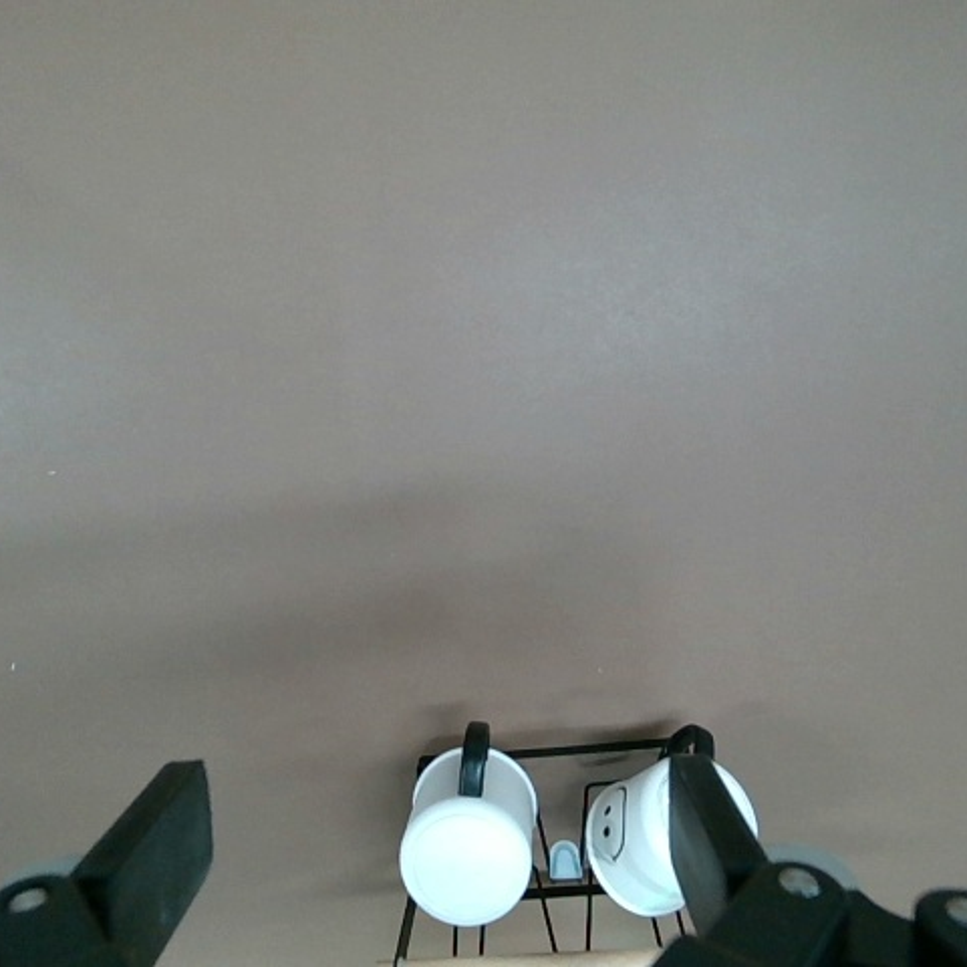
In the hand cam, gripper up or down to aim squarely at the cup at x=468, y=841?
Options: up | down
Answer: down
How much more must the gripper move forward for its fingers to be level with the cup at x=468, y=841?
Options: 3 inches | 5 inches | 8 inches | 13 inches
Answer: 13 inches
